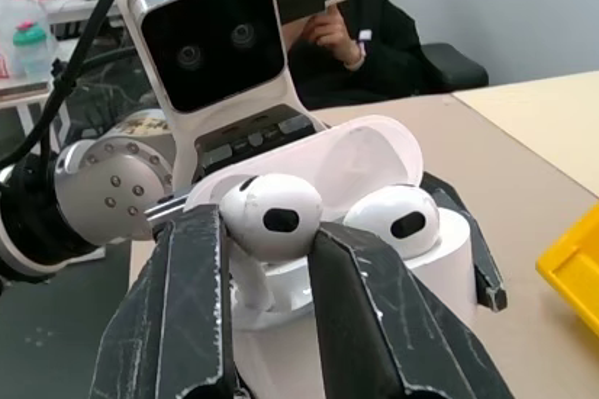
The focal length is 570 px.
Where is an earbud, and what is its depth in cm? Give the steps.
Location: (399, 212)
Edges: (365, 196), (438, 239)
Span in the image = √((438 - 365)² + (239 - 196)²) = 85 px
True span ≈ 1.7 cm
Depth = focal length × true span / span in the image = 570 × 1.7 / 85 = 11.4 cm
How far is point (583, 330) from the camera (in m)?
0.332
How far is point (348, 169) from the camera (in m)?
0.124
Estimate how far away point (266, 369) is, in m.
0.122
